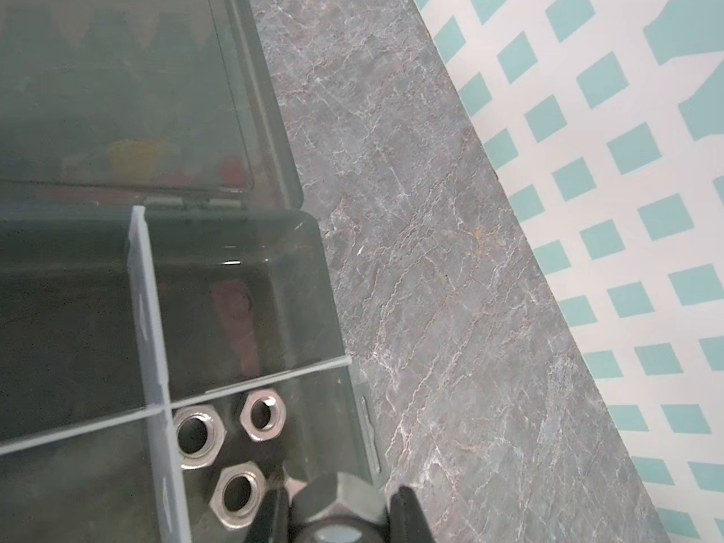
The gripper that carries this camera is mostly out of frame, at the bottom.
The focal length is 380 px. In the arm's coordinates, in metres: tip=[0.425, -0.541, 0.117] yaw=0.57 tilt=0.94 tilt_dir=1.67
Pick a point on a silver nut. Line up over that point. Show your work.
Silver nut: at (241, 476)
Spot straight below the gripper: (334, 516)
Error right in the image ≈ 0.007 m (measured in the arm's xy plane; from this camera angle, the point appears left of the landing spot)
Error up in the image ≈ 0.003 m
Image right, in the arm's axes = (cos(yaw), sin(yaw)) = (cos(0.57), sin(0.57)) = (0.842, 0.540)
Image up, in the arm's axes = (-sin(yaw), cos(yaw)) = (-0.540, 0.842)
Move = error right * image right + error up * image up = 0.007 * (0.842, 0.540) + 0.003 * (-0.540, 0.842) = (0.004, 0.006) m
New position = tip + move = (0.425, -0.541) + (0.004, 0.006) = (0.429, -0.535) m
Distance to move = sqrt(0.004^2 + 0.006^2) = 0.007 m
Lined up before moving (within 0.02 m)? 0.007 < 0.02, so yes
